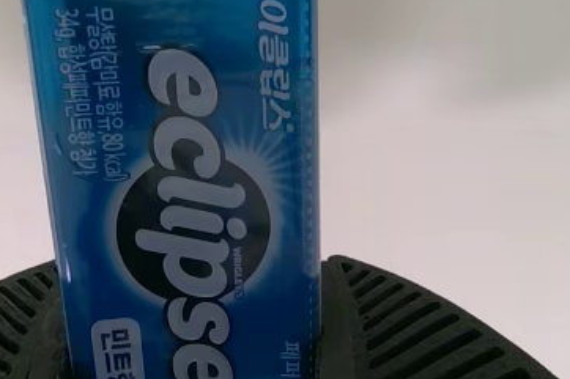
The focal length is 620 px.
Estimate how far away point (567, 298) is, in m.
0.18
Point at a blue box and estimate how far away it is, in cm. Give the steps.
Position in the image: (173, 66)
Edge pixels: (54, 225), (317, 221)
Span in the image = sqrt((317 - 54)^2 + (225 - 221)^2) = 263 px
True span: about 3.6 cm
Depth = focal length * true span / span in the image = 620 * 3.6 / 263 = 8.5 cm
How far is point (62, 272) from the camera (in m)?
0.08
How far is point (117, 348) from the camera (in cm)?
8.6
